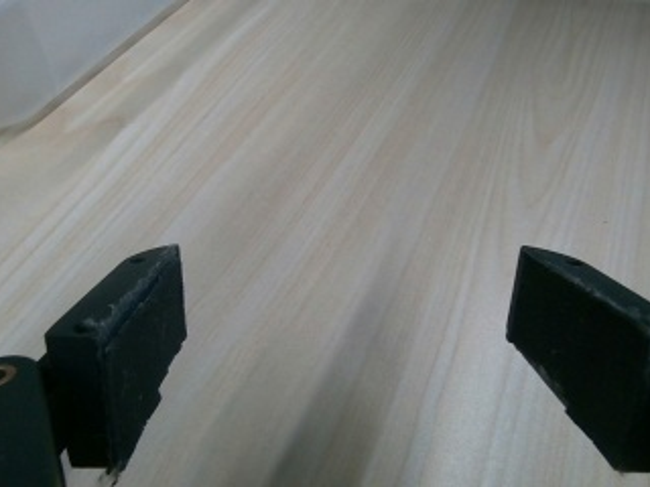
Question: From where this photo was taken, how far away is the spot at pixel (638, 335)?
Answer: Depth: 0.067 m.

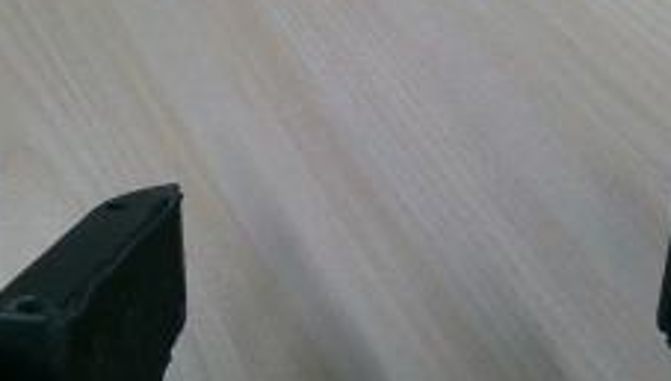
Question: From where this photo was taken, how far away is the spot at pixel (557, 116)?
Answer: Depth: 0.149 m.

